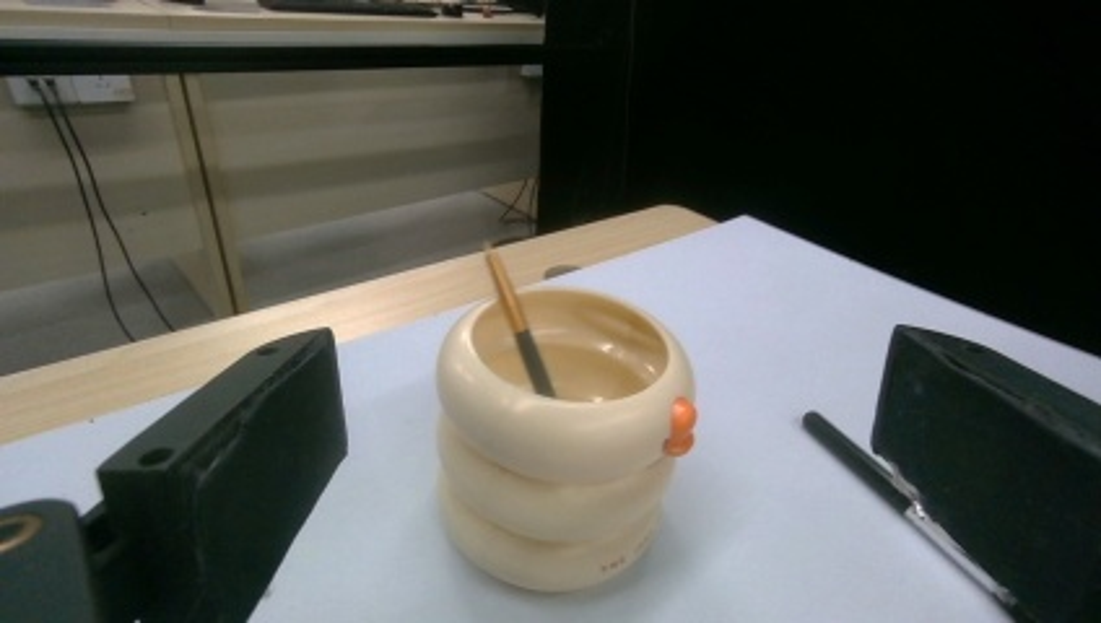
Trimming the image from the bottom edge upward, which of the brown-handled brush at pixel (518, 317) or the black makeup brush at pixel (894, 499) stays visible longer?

The brown-handled brush

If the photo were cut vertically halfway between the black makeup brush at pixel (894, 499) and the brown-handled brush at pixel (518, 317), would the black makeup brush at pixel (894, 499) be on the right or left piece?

Right

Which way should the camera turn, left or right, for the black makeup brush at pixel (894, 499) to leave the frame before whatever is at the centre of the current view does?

Left

